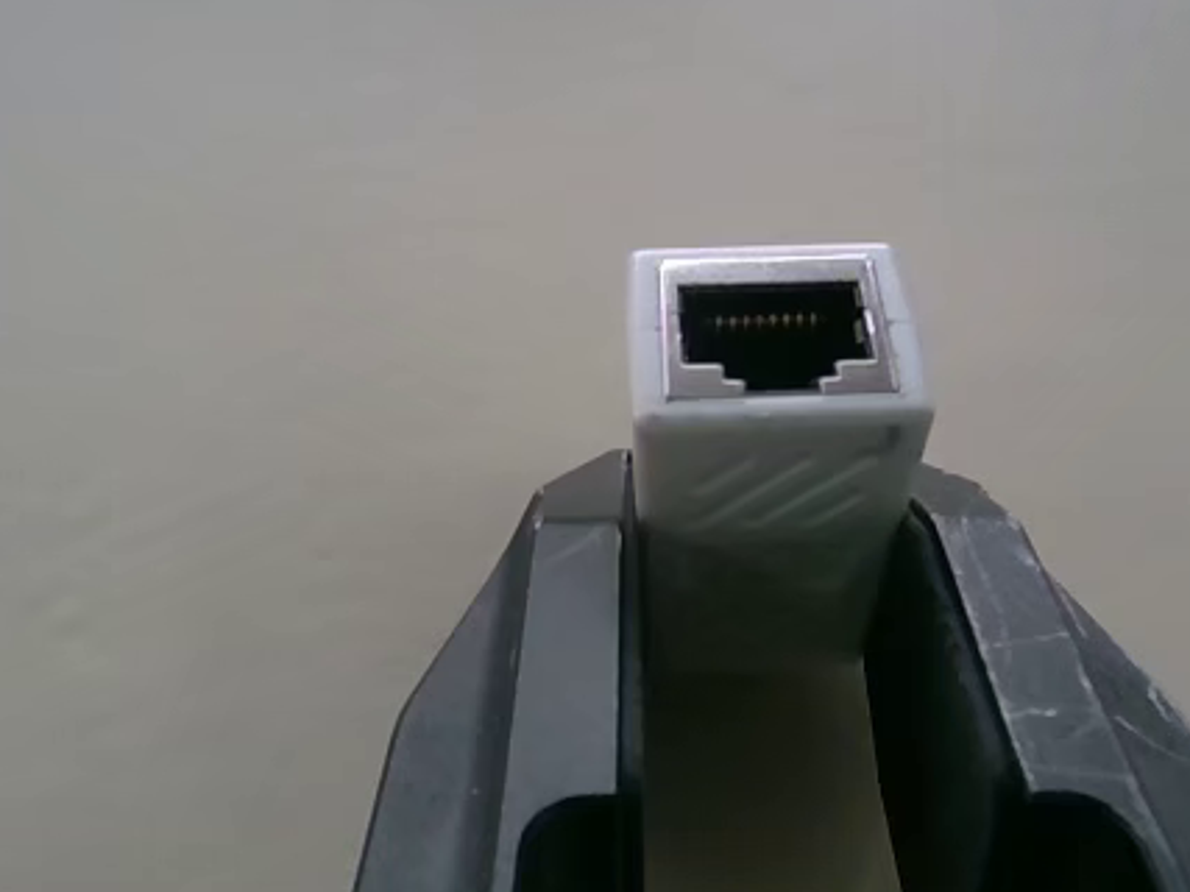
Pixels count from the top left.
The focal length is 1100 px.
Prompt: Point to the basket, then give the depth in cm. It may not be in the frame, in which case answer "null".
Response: null

Prompt: Does this frame include the white coupler? Return a boolean.
Response: True

